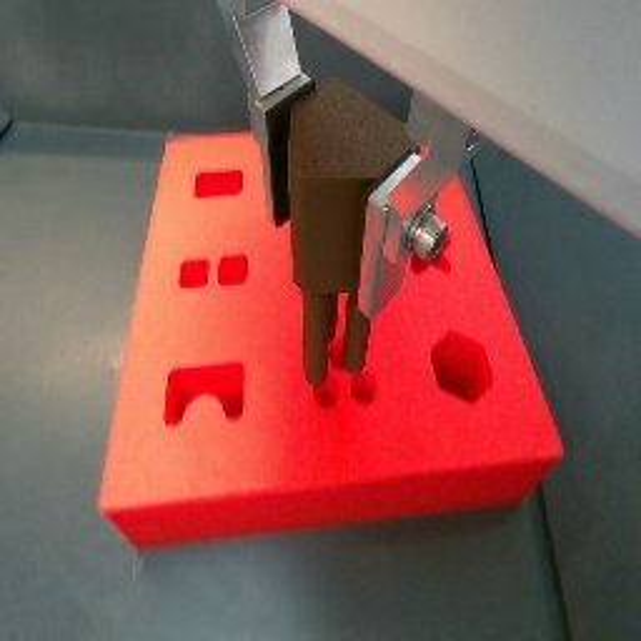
Say which is nearer to the lens: the point at (174,126) or the point at (627,389). Answer: the point at (627,389)
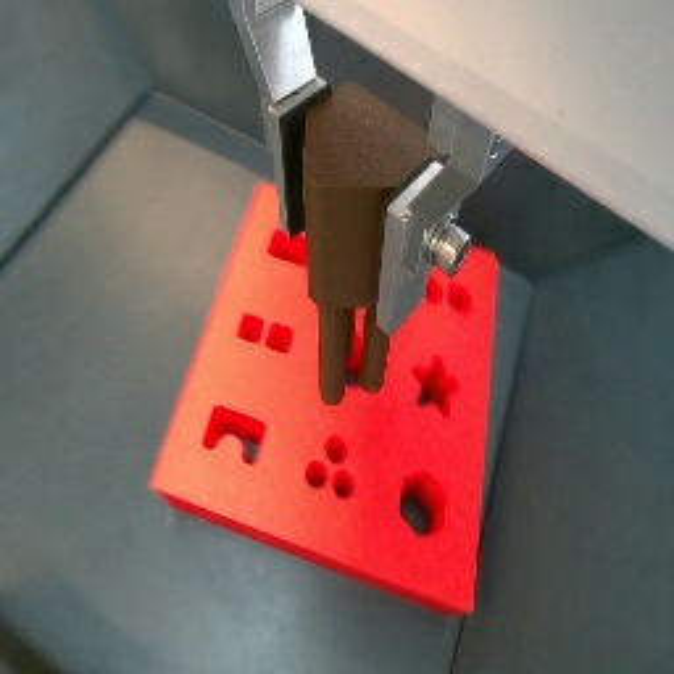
Say which is nearer to the lens: the point at (96,106) or the point at (627,343). Answer: the point at (627,343)
